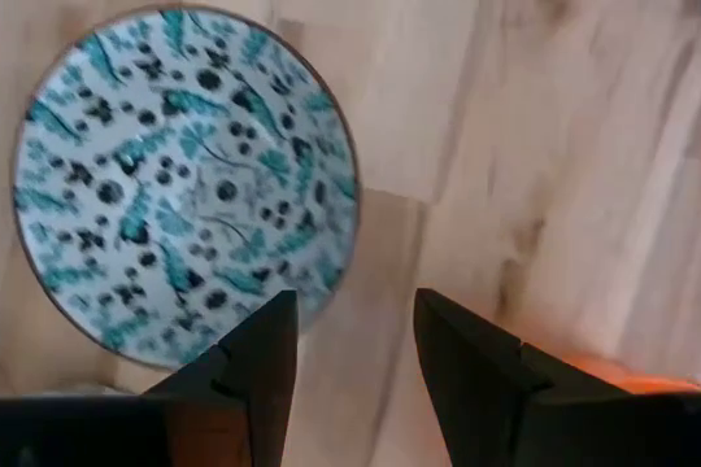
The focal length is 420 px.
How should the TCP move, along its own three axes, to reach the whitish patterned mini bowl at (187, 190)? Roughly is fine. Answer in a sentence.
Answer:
The end effector reaches the whitish patterned mini bowl at (187, 190) with its fingertips after moving 0.07 metres to the left, 0.01 metres up and 0.08 metres forward.
